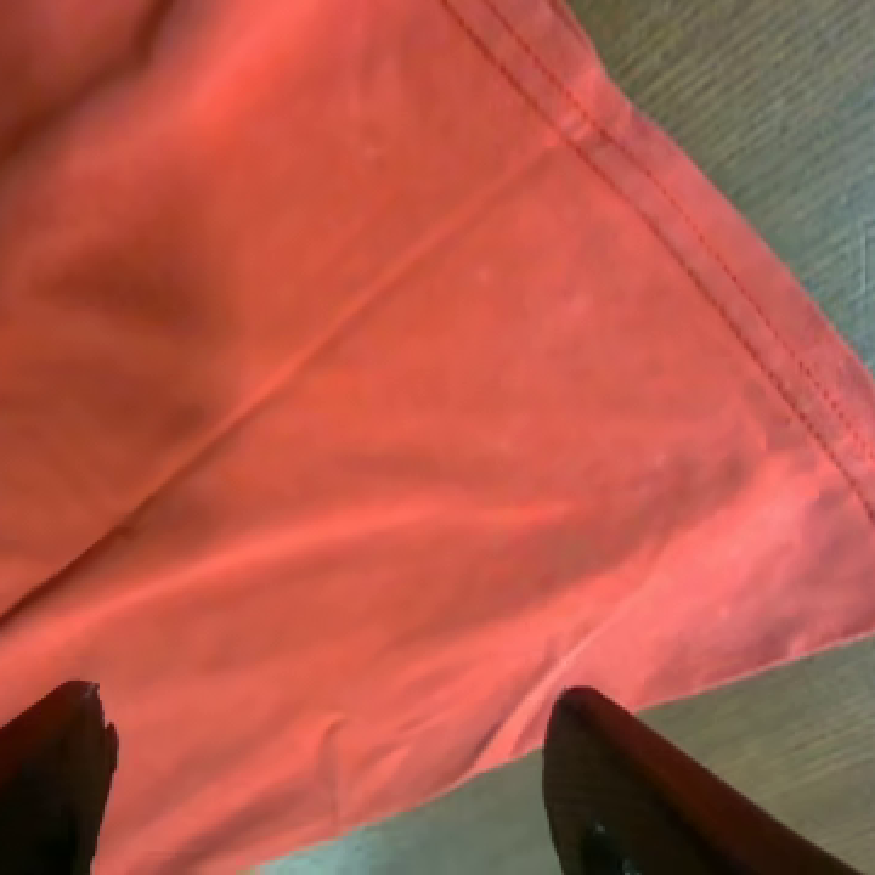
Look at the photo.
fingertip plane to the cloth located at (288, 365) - 0.104 meters.
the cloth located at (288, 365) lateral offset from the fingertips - 0.010 meters left.
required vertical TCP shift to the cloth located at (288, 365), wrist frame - 0.009 meters up.
